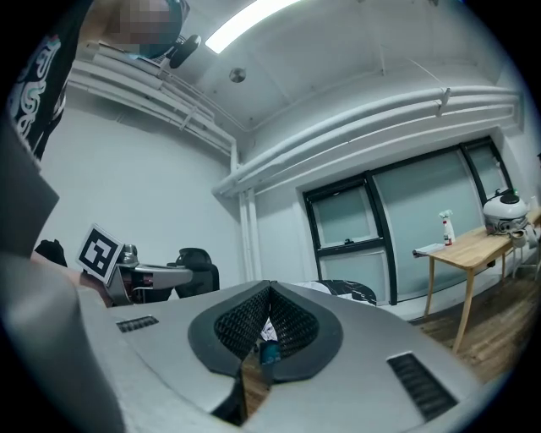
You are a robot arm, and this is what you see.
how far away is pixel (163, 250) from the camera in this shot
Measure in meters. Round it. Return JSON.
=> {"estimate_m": 1.08}
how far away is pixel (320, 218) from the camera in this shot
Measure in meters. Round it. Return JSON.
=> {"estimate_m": 1.69}
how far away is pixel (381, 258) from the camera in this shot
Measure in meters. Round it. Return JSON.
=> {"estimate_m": 1.19}
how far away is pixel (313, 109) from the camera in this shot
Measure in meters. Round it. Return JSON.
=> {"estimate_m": 1.47}
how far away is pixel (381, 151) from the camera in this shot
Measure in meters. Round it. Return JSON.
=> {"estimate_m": 1.04}
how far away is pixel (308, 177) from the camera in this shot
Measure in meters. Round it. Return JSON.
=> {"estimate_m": 1.52}
